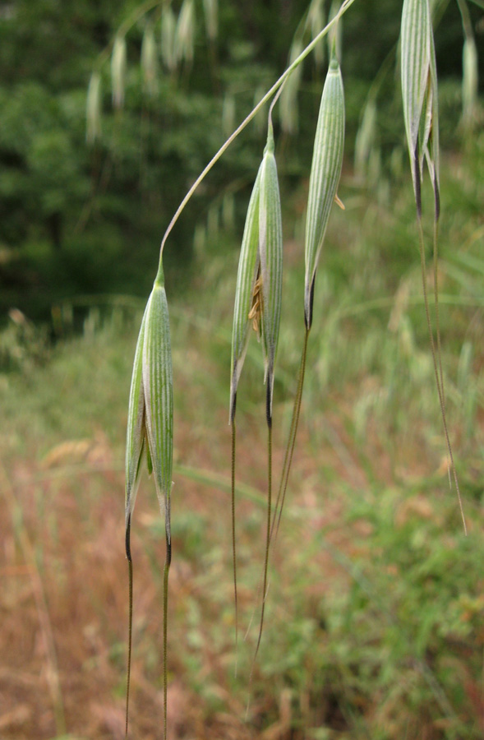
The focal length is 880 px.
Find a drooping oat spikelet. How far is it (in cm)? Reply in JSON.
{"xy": [315, 237], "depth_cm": 8.1}
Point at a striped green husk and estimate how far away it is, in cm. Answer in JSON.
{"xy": [271, 260], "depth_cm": 8.3}
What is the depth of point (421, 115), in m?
0.08
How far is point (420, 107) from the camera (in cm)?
8.2
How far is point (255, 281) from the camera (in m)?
0.08
